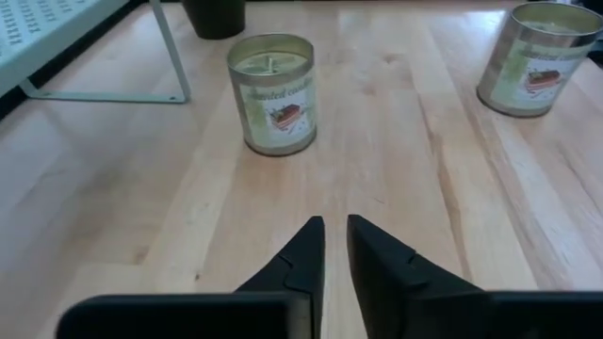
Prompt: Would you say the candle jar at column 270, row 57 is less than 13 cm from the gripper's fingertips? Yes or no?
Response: No.

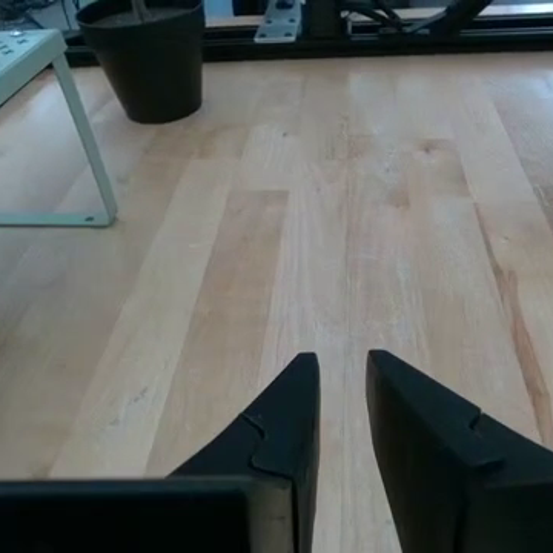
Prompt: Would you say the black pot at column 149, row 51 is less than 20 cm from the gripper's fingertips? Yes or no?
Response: No.

